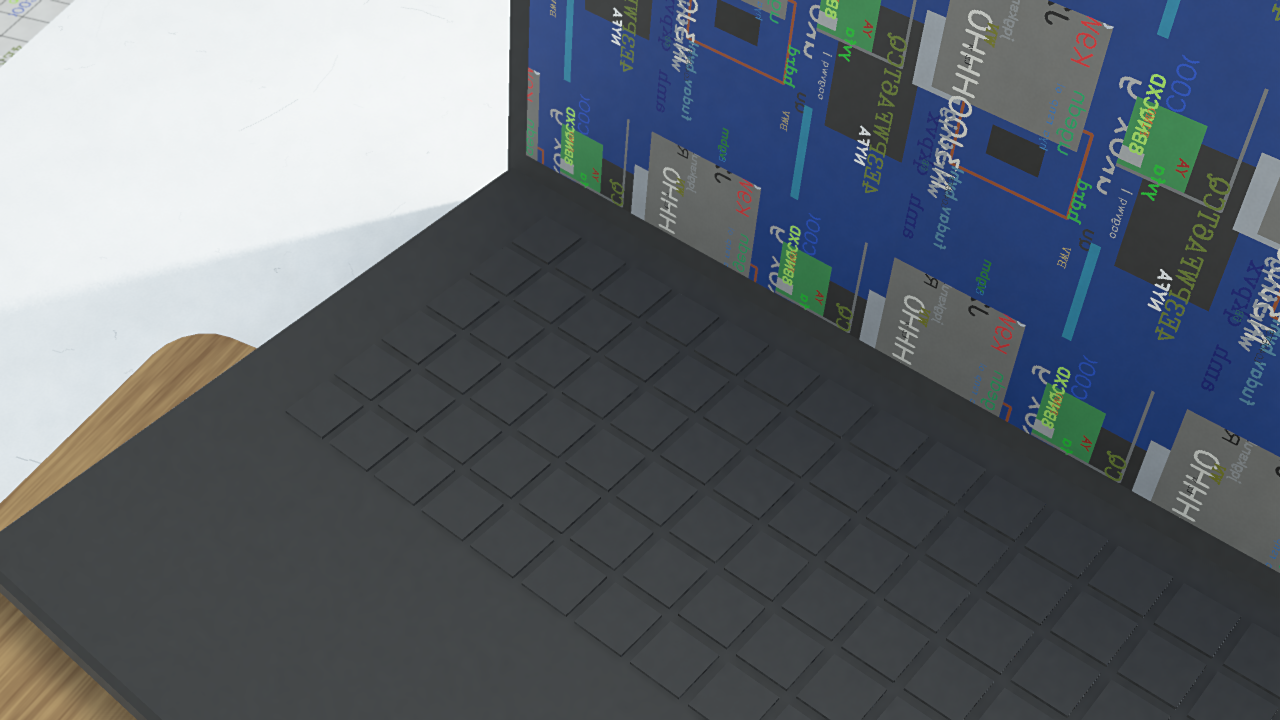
### Who is nearer to the camera, the spot at x=1114, y=694 or the laptop at x=751, y=397?
(A) the spot at x=1114, y=694
(B) the laptop at x=751, y=397
(A) the spot at x=1114, y=694

### How far into the scene is the spot at x=697, y=391, counting from the camera?
(A) 45.9 cm
(B) 78.8 cm
(A) 45.9 cm

### In this image, is the spot at x=1050, y=299 over 90 cm away from the camera?
(A) No
(B) Yes
(A) No

### Tell me if the spot at x=117, y=456 is nearer to the camera than 30 cm.
(A) No
(B) Yes
(A) No

### Find the distance between the laptop at x=751, y=397 and the spot at x=697, y=391.
1.6 cm

### Give the depth of the spot at x=1123, y=472 relative to the camera.
(A) 75.0 cm
(B) 42.0 cm
(B) 42.0 cm

### need distance the spot at x=1050, y=299 to the spot at x=955, y=423
(A) 11.7 cm
(B) 5.6 cm
(B) 5.6 cm

### How far away does the spot at x=955, y=423 sit from the point where this was shot?
(A) 20.5 cm
(B) 9.3 cm
(C) 45.0 cm
(D) 98.8 cm
(C) 45.0 cm

